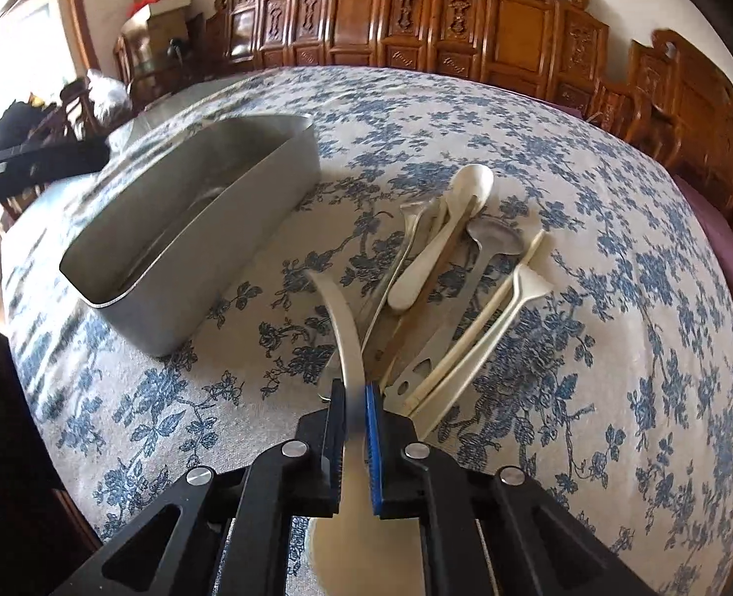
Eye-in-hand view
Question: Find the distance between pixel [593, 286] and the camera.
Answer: 17.3 centimetres.

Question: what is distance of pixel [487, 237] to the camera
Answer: 18.7 centimetres.

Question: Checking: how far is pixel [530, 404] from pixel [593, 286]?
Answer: 10.9 centimetres.

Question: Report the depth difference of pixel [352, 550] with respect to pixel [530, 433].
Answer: -3.0 centimetres.

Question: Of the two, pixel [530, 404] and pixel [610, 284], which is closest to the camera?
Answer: Pixel [530, 404].

